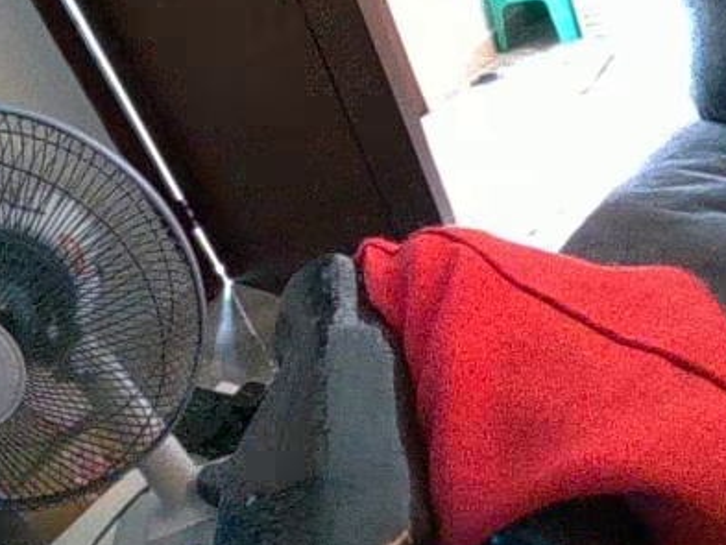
the surface at (165, 250) depth (from camera) ... 56.3 centimetres
range the surface at (651, 248) to the surface at (165, 250) ... 38.6 centimetres
the surface at (625, 233) vs the surface at (137, 215) depth delta ... 9.5 centimetres
larger camera distance the surface at (420, 377) or the surface at (651, 248) ... The surface at (651, 248)
